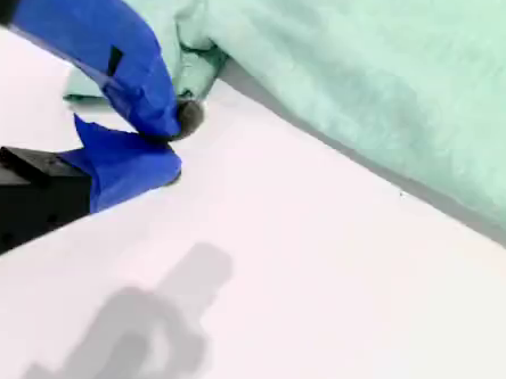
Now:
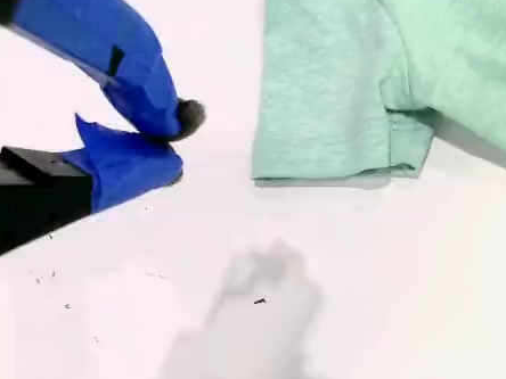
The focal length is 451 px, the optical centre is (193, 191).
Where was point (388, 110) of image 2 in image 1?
[186, 51]
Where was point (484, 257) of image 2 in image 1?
[230, 175]
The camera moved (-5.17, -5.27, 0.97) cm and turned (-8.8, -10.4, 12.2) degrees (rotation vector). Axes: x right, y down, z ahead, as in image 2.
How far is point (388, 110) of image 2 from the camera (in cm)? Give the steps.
Same point in image 1: (186, 51)
Lens distortion: small
With the camera's turn undone = (186, 51) rotated by (8.8, 10.4, -12.2) degrees = (231, -34)
Disparity in x = 231 - 388 = -157 px
Pixels from centre = 231 - 193 = 38 px
Depth = (focal length * move right - pixels from centre * move ahead) / disparity = (451 * (-5.17) - 38 * 0.97) / (-157) = (-2331.67 - 36.86) / (-157) = -2368.53 / (-157) = 15.1 cm
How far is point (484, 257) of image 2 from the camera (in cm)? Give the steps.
Same point in image 1: (230, 175)
Lens distortion: small
With the camera's turn undone = (230, 175) rotated by (8.8, 10.4, -12.2) degrees = (304, 86)
Disparity in x = 304 - 484 = -180 px
Pixels from centre = 304 - 193 = 111 px
Depth = (focal length * move right - pixels from centre * move ahead) / disparity = (451 * (-5.17) - 111 * 0.97) / (-180) = (-2331.67 - 107.67) / (-180) = -2439.34 / (-180) = 13.6 cm
